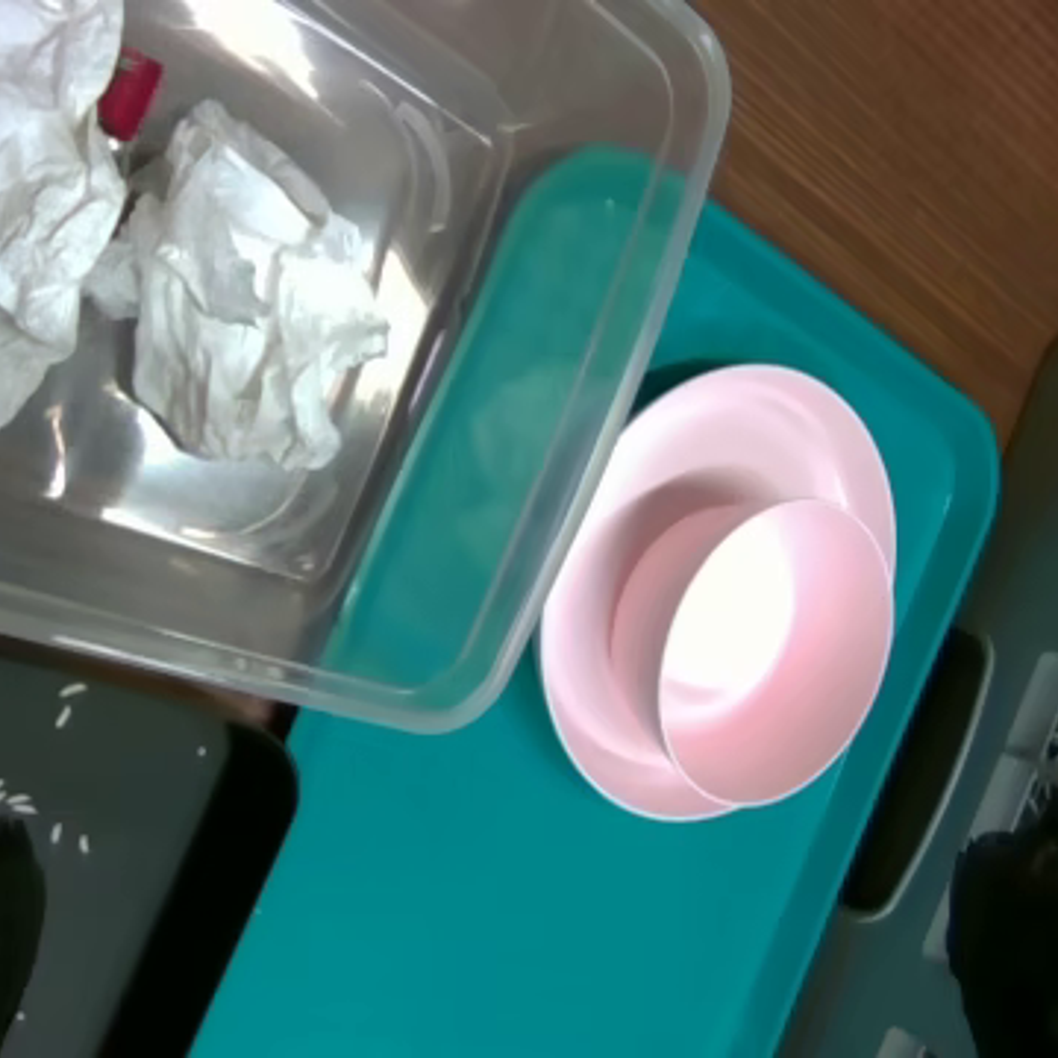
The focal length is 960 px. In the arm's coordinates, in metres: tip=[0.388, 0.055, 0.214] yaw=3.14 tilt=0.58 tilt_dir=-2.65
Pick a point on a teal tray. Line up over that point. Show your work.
Teal tray: pixel (492, 921)
Where the gripper would land: (125, 515)
Offset right in the picture ≈ 0.126 m
Offset up in the picture ≈ -0.174 m
Picture right, in the arm's axes = (cos(yaw), sin(yaw)) = (cos(3.14), sin(3.14)) = (-1.000, 0.002)
Picture up, in the arm's axes = (-sin(yaw), cos(yaw)) = (-0.002, -1.000)
Move = offset right * picture right + offset up * picture up = 0.126 * (-1.000, 0.002) + (-0.174) * (-0.002, -1.000) = (-0.126, 0.174) m
New position = tip + move = (0.388, 0.055) + (-0.126, 0.174) = (0.262, 0.229) m
Length of the move = sqrt((-0.126)^2 + 0.174^2) = 0.215 m
Already lined up (within 0.02 m)? 0.215 >= 0.02, so no
